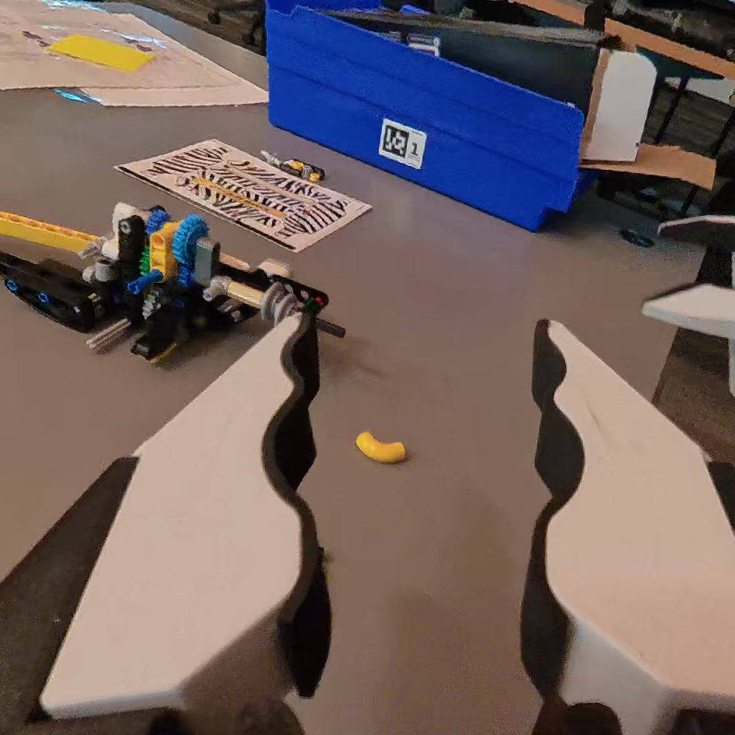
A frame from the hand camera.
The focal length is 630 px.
Input: Could you figure out which of point (554, 111) and the part-built lego model located at (166, 273) is farther away?
Output: point (554, 111)
Input: Estimate the real-world distance between the part-built lego model located at (166, 273) and point (1, 565). [mm]
Output: That's roughly 133 mm.
Input: Give me the range from the camera to point (199, 499). [mm]
Output: Close to 88 mm.
Input: How much distance separates the camera from point (443, 468), in mm?
Output: Point (443, 468) sits about 276 mm away.
Input: Depth reading at point (1, 565), in mm?
Output: Its depth is about 208 mm.
